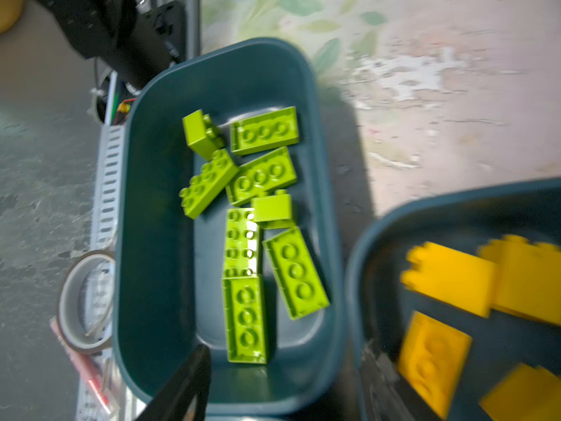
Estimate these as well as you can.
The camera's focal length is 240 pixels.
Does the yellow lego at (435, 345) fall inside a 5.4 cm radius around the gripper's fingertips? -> Nope.
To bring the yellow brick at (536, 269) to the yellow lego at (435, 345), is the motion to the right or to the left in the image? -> Left.
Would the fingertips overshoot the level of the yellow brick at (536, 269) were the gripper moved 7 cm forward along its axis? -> Yep.
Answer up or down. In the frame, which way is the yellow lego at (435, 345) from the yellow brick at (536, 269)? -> Down.
